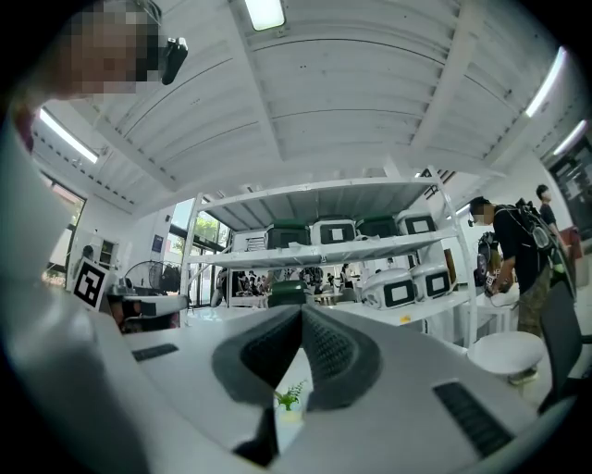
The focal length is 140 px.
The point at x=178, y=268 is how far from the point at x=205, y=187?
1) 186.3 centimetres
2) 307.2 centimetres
2) 307.2 centimetres
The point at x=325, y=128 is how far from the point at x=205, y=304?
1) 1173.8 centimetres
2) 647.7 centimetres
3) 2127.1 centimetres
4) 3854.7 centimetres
2) 647.7 centimetres
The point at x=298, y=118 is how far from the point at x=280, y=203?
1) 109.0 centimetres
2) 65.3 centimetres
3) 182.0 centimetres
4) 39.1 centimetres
1) 109.0 centimetres
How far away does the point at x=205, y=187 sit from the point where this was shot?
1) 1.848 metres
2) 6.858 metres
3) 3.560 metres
1) 1.848 metres
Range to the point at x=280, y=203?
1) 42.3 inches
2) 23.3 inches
1) 42.3 inches
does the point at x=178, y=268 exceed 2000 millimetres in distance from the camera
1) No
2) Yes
2) Yes
